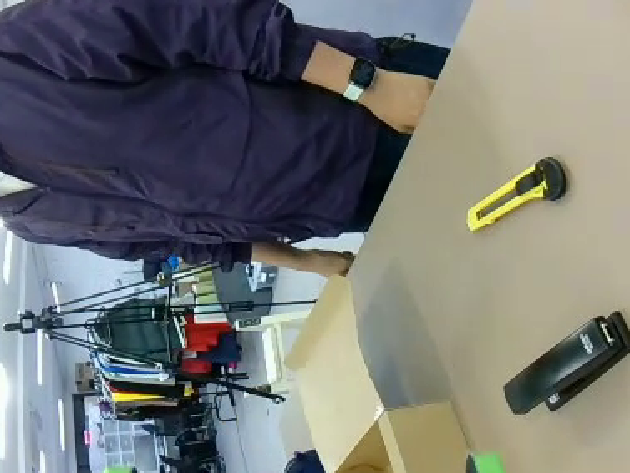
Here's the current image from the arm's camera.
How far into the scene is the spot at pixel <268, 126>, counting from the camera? 0.81 m
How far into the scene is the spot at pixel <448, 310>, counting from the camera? 0.67 m
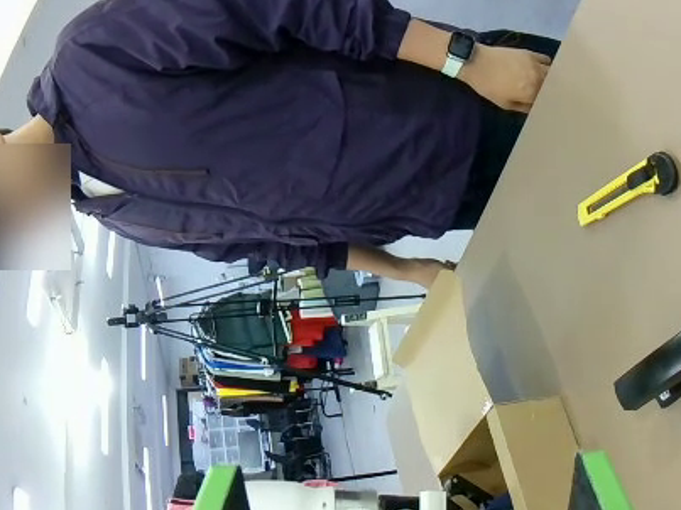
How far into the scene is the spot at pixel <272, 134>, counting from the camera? 0.81 m
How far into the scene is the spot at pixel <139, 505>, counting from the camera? 5.94 m
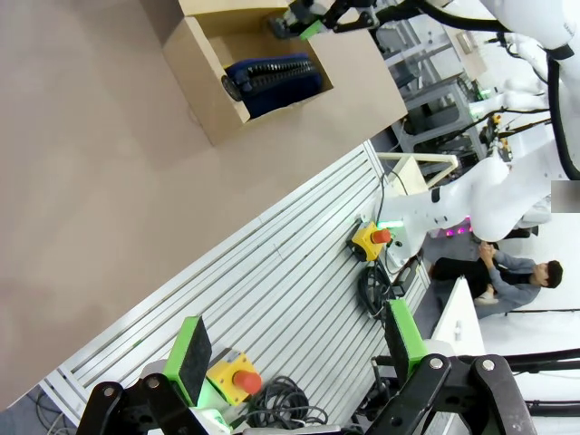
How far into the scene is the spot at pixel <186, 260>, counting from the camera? 0.43 m
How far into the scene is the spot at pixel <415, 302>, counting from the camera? 1.04 m
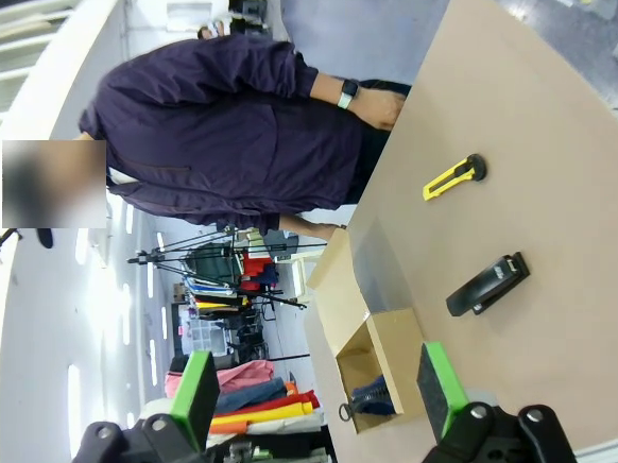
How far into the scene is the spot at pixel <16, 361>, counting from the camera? 2.05 m
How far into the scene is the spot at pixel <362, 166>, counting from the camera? 0.88 m
